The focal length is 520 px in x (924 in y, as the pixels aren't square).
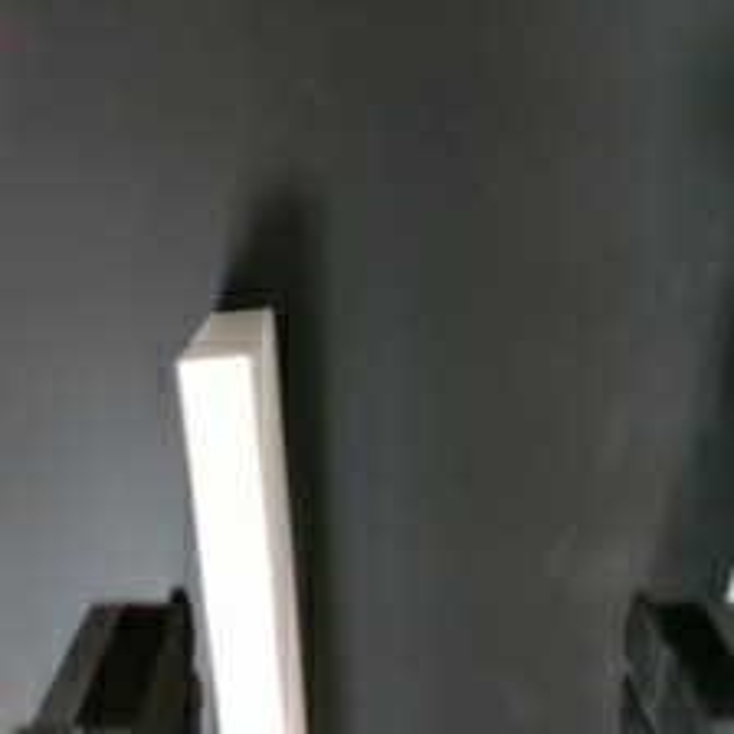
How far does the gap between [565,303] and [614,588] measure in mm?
65

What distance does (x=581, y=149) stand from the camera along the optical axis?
0.163 m

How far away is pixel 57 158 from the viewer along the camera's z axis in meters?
0.169

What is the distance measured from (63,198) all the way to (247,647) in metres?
0.102

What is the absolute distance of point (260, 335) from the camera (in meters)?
0.159

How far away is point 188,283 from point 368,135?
6.7 cm

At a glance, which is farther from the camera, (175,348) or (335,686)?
(335,686)

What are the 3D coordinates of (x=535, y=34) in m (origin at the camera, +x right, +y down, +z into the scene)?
(0.049, -0.056, 0.157)

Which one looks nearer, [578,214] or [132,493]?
[578,214]

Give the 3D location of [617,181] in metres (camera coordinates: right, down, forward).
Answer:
(0.077, -0.032, 0.164)

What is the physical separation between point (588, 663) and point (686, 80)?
119 mm

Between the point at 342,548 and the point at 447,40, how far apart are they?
0.343ft

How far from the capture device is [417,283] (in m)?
0.172

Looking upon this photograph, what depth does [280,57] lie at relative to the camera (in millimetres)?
161

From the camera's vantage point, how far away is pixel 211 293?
175 mm

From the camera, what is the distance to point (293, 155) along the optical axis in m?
0.166

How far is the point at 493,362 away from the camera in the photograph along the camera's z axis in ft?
0.576

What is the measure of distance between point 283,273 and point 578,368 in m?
0.101

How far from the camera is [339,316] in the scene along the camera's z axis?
0.573ft

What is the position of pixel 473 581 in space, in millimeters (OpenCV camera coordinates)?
(37, 46, 190)

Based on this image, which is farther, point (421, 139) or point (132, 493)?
point (132, 493)
